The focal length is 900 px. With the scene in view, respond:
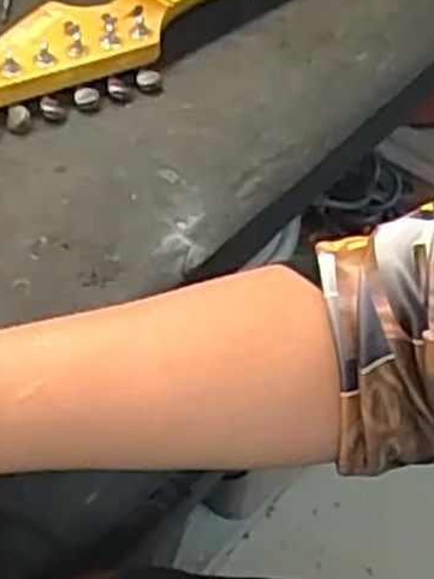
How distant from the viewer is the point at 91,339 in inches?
15.75

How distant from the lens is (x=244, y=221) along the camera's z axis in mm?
553

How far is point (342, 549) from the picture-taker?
1.19 m

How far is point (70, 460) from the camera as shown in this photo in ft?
1.31

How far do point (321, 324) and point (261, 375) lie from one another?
0.03 m

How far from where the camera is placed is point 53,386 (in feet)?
1.27

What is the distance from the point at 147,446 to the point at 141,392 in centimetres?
2.9

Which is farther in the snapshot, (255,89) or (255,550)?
(255,550)

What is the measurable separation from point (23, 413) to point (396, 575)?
0.94 meters

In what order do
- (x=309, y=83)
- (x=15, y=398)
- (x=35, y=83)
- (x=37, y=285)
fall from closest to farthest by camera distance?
(x=15, y=398), (x=37, y=285), (x=35, y=83), (x=309, y=83)

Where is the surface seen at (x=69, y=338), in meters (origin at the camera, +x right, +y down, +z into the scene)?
(-0.067, 0.022, 0.403)

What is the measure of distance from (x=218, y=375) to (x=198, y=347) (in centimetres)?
1.5

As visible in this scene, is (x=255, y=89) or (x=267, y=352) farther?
(x=255, y=89)

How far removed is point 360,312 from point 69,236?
200 millimetres

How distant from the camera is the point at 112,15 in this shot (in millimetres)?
625

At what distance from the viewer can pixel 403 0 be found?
73.9cm

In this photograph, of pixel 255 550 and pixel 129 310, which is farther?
pixel 255 550

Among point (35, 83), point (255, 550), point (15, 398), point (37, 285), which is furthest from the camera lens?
point (255, 550)

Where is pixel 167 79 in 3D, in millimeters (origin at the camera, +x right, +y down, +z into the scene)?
(-34, -140, 622)

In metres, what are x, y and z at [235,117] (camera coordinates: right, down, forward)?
(0.011, -0.113, 0.610)

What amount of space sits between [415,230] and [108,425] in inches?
6.35

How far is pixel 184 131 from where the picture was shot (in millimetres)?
601

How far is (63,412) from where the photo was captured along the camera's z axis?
386mm
